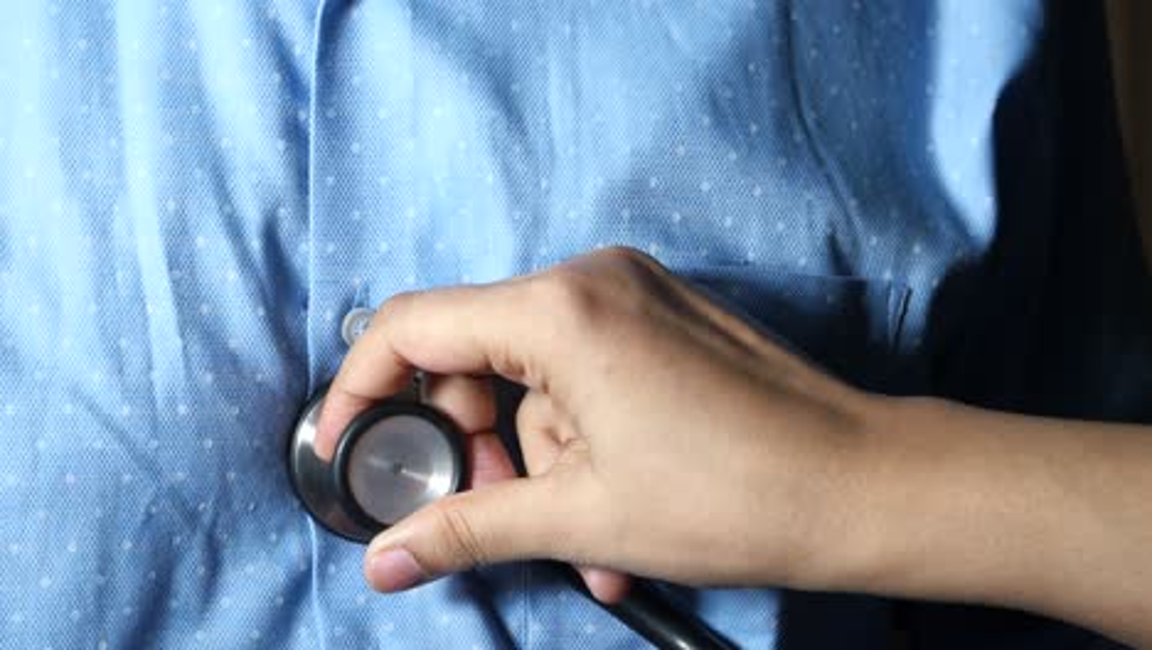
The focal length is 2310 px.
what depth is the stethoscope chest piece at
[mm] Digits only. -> 636
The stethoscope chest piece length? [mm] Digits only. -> 47
